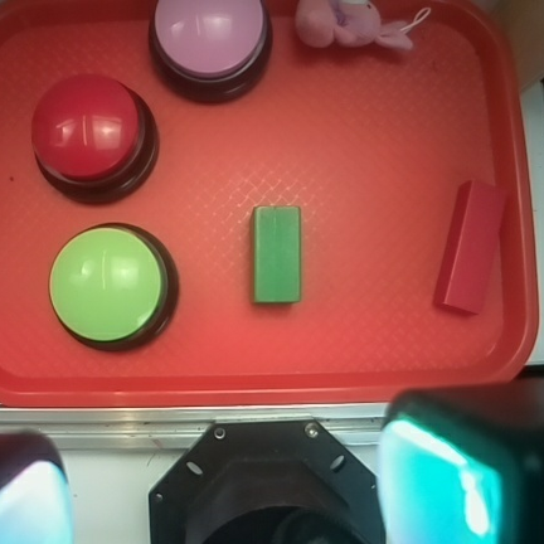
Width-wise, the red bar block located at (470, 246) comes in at 3.5 centimetres.
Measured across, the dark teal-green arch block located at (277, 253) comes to 3.0 centimetres.
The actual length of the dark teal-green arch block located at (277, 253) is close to 6.0 centimetres.
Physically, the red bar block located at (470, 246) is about 9.2 centimetres in length.
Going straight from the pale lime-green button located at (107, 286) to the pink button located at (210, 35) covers 17.5 centimetres.
